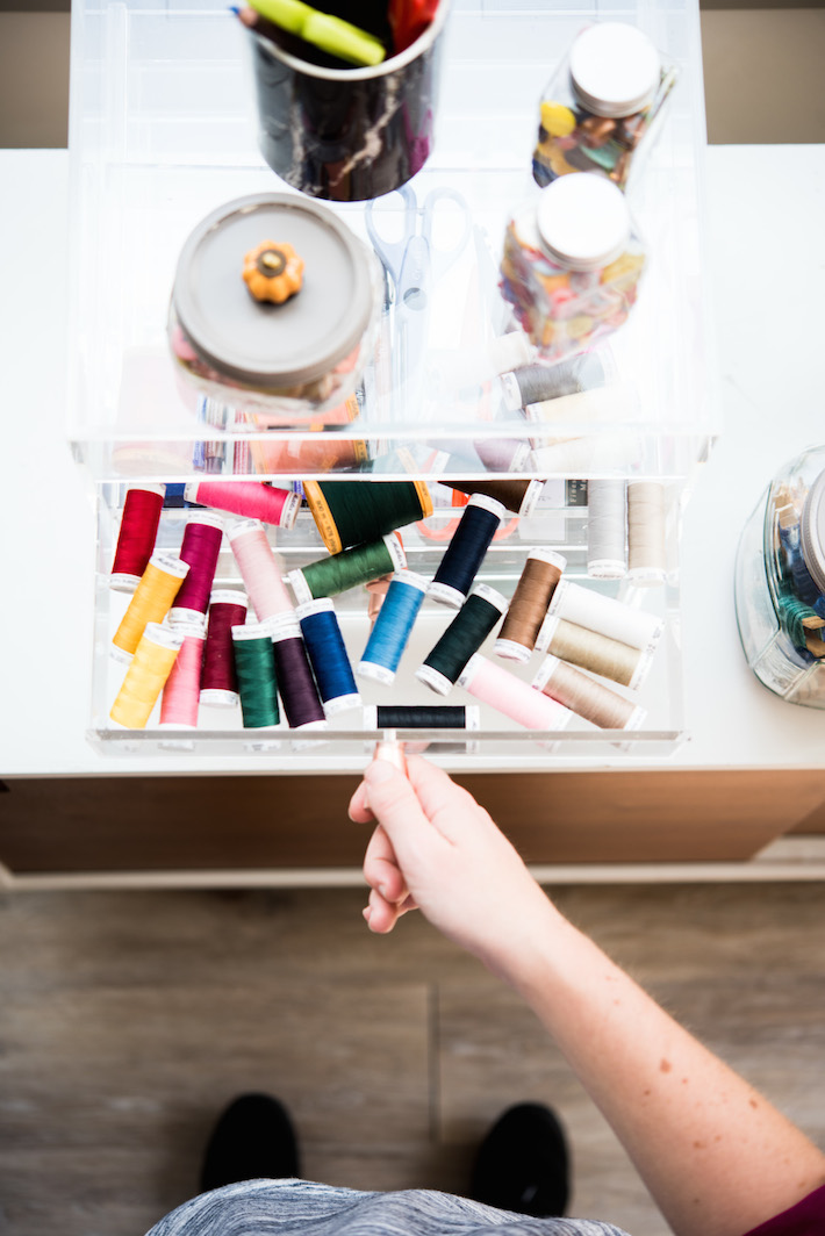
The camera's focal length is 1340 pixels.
The glass jar with lid at (573, 265) width?
(A) 0.116 metres
(B) 0.024 metres
(C) 0.011 metres
(D) 0.053 metres
D

Report the point-to-point distance between the navy blue thread spool at (328, 656) and the magenta thread spool at (222, 649).
(A) 0.051 metres
(B) 0.030 metres
(C) 0.018 metres
(D) 0.010 metres
A

How big is the thread spool at (365, 509) along its longest side?
(A) 0.055 metres
(B) 0.032 metres
(C) 0.019 metres
A

I'm curious how wide the navy blue thread spool at (328, 656) is.
0.017 metres

For a two-finger grasp, how wide is the glass jar at (274, 309)?
(A) 0.181 metres
(B) 0.084 metres
B

